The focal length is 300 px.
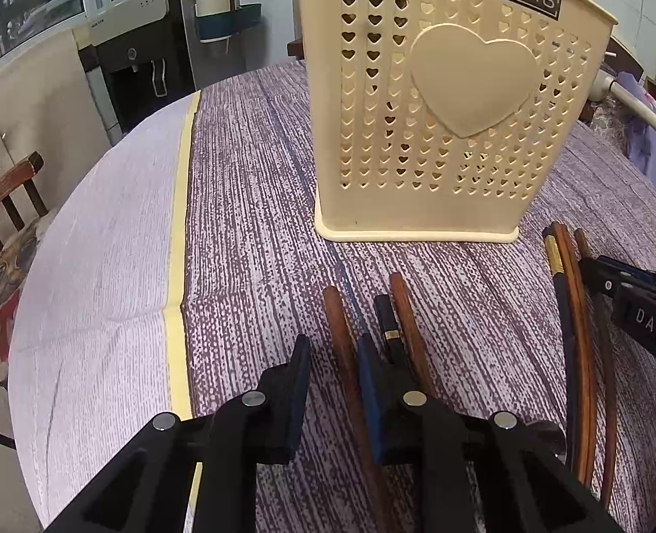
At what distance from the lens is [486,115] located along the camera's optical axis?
0.333ft

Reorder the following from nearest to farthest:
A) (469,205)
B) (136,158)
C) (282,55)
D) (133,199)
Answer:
1. (469,205)
2. (133,199)
3. (136,158)
4. (282,55)

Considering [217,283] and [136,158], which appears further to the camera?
[136,158]

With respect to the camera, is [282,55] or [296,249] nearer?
[296,249]

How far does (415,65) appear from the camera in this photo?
0.09 metres

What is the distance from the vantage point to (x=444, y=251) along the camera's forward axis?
162 mm

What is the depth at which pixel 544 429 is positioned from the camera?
86 mm

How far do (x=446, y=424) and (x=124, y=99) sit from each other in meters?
0.95

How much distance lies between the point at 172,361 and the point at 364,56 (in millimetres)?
155

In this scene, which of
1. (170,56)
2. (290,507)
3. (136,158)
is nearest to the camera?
(290,507)

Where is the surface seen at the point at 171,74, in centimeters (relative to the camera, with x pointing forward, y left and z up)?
(51.6, 36.7, 44.5)

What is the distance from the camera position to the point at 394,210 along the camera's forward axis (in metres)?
0.15

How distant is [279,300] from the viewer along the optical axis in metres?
0.14

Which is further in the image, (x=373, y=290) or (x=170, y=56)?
(x=170, y=56)

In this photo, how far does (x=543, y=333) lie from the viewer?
0.416 ft

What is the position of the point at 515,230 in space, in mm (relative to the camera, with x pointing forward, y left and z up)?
(165, -122, 23)

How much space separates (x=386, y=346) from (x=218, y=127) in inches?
10.24

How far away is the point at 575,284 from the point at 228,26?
73.0 centimetres

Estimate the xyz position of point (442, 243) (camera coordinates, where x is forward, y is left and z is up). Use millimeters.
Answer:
(166, -67, 14)

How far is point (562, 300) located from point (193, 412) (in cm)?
20.5

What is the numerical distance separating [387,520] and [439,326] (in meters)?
0.09

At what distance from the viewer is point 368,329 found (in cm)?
13.5

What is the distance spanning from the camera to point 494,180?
13.2 centimetres
